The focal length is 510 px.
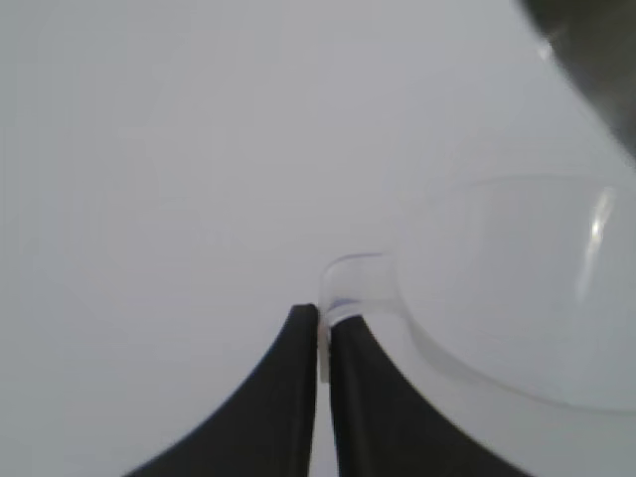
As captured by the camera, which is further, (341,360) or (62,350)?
(62,350)

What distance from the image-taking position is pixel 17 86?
0.292 meters

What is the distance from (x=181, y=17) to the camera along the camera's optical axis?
27.8 cm

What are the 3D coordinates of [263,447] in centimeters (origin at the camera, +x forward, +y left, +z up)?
(6.6, 0.8, -2.9)

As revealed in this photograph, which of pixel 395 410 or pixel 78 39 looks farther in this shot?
pixel 78 39

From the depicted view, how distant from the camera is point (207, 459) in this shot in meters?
0.063

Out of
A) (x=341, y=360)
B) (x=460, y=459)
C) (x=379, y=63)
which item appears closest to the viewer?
(x=460, y=459)

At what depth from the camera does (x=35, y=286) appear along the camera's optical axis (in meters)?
0.294

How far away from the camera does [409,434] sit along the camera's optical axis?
0.229 ft

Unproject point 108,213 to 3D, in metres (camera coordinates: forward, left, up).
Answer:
(0.285, 0.119, 0.007)

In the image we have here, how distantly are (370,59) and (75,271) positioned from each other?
0.198 meters

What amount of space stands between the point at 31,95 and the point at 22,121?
0.015 meters

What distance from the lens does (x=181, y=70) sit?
0.277 metres

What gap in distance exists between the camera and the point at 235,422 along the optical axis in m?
0.073

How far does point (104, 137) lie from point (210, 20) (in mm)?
86

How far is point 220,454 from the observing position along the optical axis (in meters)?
0.064

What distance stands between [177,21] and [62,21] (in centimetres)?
6.9

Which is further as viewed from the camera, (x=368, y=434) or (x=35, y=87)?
(x=35, y=87)

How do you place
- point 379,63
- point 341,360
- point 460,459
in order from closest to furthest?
point 460,459 < point 341,360 < point 379,63

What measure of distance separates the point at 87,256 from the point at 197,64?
0.122 meters

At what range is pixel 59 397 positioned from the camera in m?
0.296

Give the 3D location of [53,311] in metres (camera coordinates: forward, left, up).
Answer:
(0.293, 0.154, -0.049)

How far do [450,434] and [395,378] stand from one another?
1.7 centimetres
